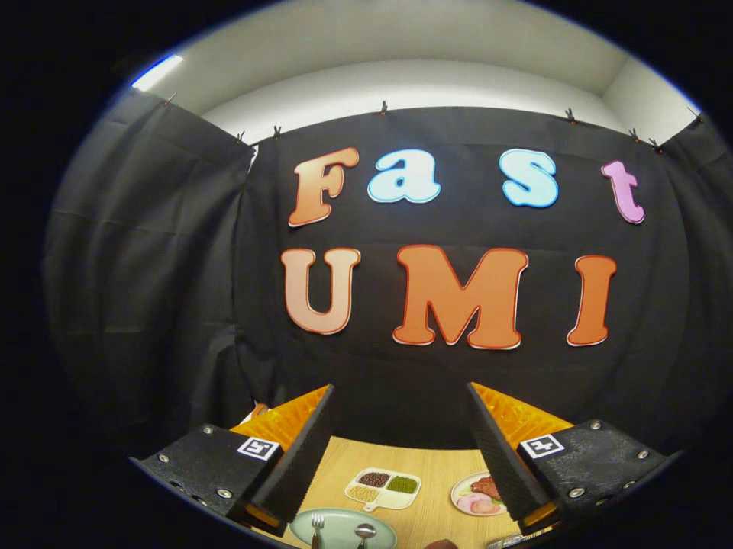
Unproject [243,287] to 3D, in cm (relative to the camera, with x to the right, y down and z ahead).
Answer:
(-49.6, 5.5, 91.5)

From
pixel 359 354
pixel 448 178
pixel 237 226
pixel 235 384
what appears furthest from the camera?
pixel 237 226

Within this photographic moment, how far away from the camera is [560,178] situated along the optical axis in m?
0.528

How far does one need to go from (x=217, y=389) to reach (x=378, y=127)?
130.7 cm

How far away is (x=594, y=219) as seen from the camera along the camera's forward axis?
0.482 meters

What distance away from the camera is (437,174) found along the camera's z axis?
0.679 meters

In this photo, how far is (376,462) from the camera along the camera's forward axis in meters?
0.496

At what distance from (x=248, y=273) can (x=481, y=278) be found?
2.715 ft

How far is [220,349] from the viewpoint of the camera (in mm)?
823

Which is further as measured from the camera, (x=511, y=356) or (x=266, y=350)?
(x=266, y=350)

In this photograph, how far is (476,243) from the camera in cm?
61.5

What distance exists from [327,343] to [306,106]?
1267mm

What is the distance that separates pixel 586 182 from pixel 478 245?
459 millimetres

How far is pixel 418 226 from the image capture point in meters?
0.681

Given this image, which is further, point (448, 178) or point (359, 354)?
point (359, 354)

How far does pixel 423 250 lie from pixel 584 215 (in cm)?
50.8

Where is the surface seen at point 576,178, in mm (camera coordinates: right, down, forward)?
(624, -358, 505)

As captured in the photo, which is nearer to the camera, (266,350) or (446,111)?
(446,111)

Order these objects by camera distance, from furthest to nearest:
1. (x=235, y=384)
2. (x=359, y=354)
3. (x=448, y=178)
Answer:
(x=235, y=384)
(x=359, y=354)
(x=448, y=178)

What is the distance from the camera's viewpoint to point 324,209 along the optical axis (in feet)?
2.651

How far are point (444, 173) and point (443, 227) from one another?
204mm

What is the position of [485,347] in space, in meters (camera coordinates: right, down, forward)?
(0.314, 0.226, 0.590)

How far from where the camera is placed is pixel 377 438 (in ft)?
2.262
